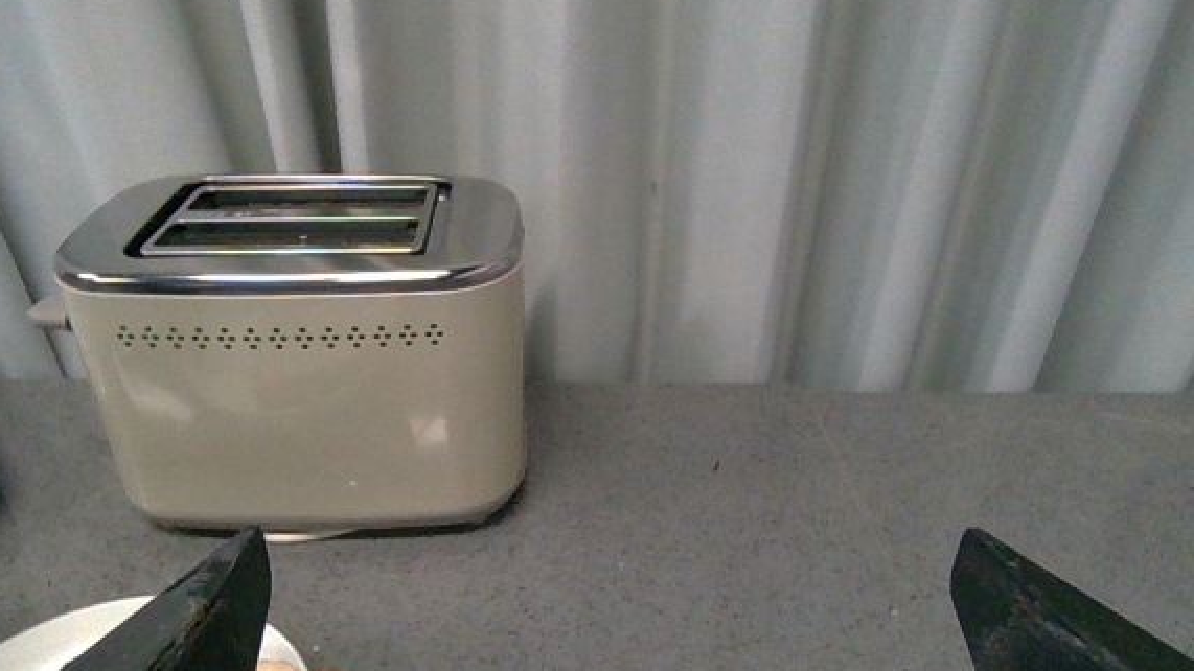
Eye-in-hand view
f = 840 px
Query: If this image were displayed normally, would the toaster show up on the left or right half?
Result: left
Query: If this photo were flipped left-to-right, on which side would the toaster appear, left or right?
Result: right
